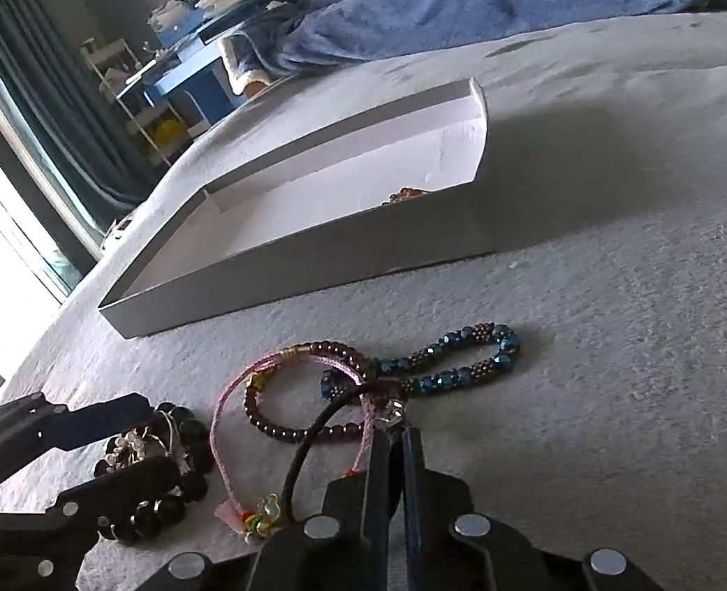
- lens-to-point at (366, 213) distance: 187 mm
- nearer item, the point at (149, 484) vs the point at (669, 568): the point at (669, 568)
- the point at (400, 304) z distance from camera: 192 mm
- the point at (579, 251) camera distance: 165 mm
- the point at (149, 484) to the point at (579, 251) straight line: 203 mm
